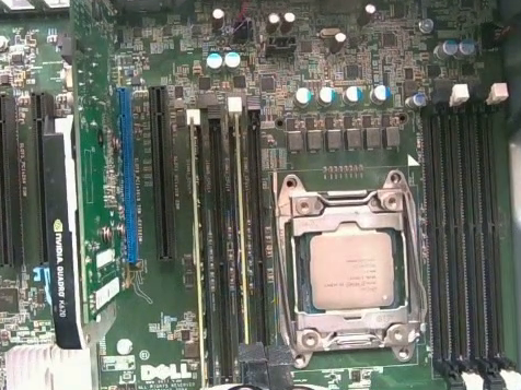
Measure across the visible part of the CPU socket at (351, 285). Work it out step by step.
True size ≈ 8.3 cm
Opposite edges: (345, 191), (355, 348)
Apparent size = √((355 - 345)² + (348 - 191)²) = 157 px
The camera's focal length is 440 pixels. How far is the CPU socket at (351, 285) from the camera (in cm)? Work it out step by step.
Depth = focal length × true size / apparent size = 440 × 8.3 / 157 = 23.3 cm
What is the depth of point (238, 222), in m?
0.23
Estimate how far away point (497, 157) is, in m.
0.23
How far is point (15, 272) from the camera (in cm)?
22.9
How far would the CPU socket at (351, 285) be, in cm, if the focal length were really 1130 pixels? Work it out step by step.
Depth = focal length × true size / apparent size = 1130 × 8.3 / 157 = 59.7 cm
